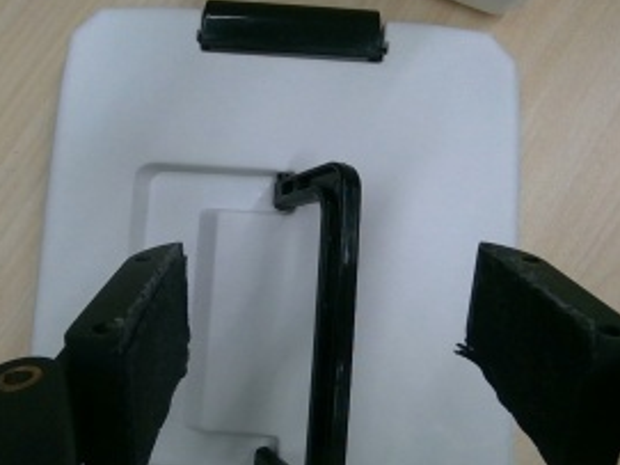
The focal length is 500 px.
- The spot at pixel [557, 1] farther than the spot at pixel [348, 351] by? (Unit: inches)
- ~3.5 inches
- The spot at pixel [284, 21] farther than the spot at pixel [598, 342] by? (Unit: inches)
- ~4.7 inches
- I'm checking: the white lid @ [440, 117] further than 4 inches from the camera? (yes/no)
- yes
